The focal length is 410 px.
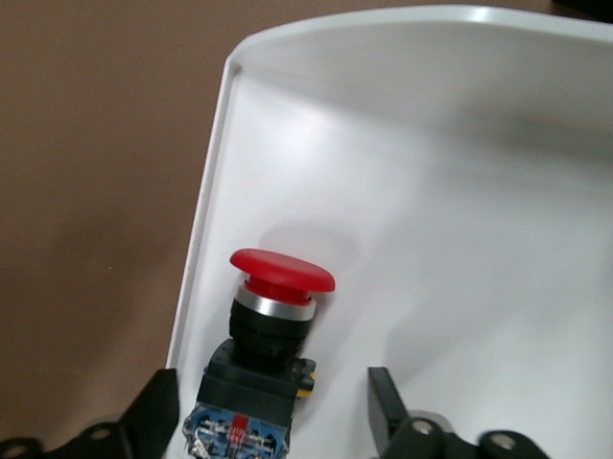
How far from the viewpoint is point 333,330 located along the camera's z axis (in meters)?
0.172

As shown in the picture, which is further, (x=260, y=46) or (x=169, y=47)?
(x=169, y=47)

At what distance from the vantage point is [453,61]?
13.1 cm

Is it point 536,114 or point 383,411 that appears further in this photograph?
point 536,114

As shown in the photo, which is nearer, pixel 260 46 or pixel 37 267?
pixel 260 46

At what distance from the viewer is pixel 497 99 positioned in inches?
5.98

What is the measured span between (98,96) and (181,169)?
0.089 m

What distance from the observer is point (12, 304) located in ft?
1.052

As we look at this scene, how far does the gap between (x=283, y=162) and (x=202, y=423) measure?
0.344ft

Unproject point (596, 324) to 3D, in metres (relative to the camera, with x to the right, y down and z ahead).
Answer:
(0.116, 0.038, 0.161)

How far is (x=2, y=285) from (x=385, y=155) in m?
0.328

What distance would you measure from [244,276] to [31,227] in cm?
24.7

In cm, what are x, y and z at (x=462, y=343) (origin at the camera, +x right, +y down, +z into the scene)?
(6.5, 4.8, 16.8)

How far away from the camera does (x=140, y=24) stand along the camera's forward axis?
1.041 ft

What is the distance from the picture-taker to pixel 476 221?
0.543ft

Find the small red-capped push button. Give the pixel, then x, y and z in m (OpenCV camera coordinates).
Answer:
(264, 339), at (-0.015, 0.039, 0.143)

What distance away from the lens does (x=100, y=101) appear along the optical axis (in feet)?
1.044

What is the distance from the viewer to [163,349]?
318 mm
